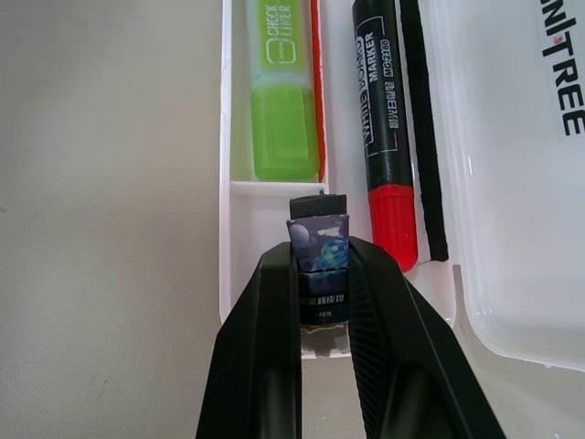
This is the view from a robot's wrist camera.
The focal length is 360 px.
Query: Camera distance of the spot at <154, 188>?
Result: 14.4 cm
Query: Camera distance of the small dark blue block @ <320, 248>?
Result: 9.2 cm
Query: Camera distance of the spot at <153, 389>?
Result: 12.9 cm
